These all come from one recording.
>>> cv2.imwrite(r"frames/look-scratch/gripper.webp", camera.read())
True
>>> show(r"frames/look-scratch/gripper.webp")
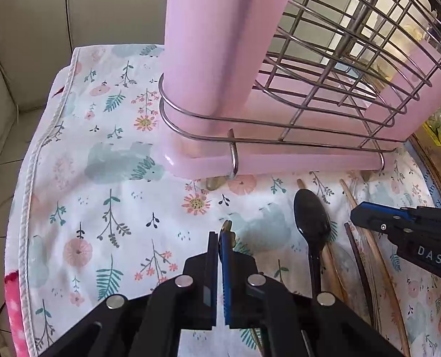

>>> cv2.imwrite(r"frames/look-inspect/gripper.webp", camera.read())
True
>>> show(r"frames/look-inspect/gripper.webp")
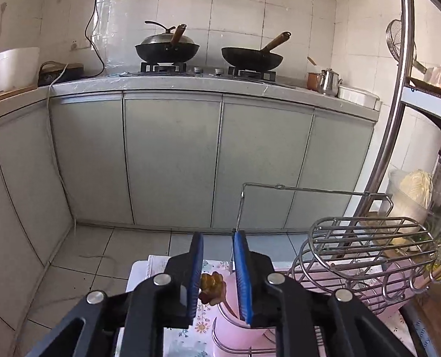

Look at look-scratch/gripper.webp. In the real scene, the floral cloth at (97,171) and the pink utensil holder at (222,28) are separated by fourteen centimetres, point to point.
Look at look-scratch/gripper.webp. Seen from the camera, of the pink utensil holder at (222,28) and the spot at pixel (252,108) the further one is the spot at pixel (252,108).
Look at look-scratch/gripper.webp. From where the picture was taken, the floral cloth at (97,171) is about fifteen centimetres away.
